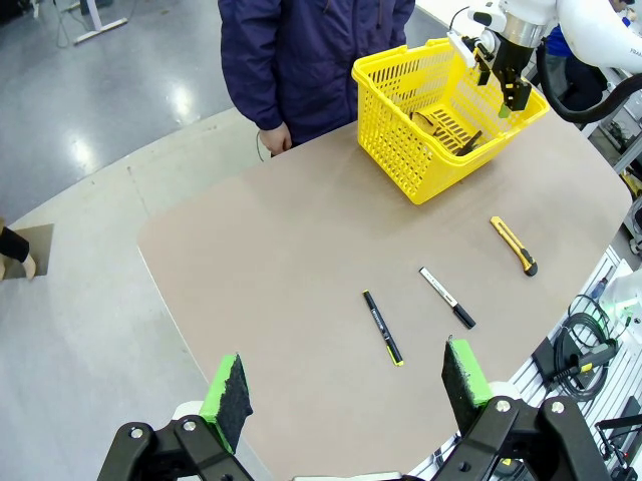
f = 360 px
Estimate, in the real 3D scene, the distance from the spot at pixel (215, 47) to the table at (302, 252). No need to be exact.
2.23 metres
What is the Euclidean distance between the spot at pixel (172, 332) and the spot at pixel (152, 417)? No need to be exact.
0.36 metres
Could you estimate how far the spot at pixel (215, 47) is from the camera? No need to be exact.
2.21 metres
What's the depth to the table at (302, 252)? No need to be exact.
0.61 metres
For the log: distance between the spot at pixel (544, 231) and the spot at pixel (411, 219)? No need to be exact.
0.32 metres
how far away is the spot at pixel (417, 384) from the spot at pixel (258, 69)
No need to be exact.
0.68 metres
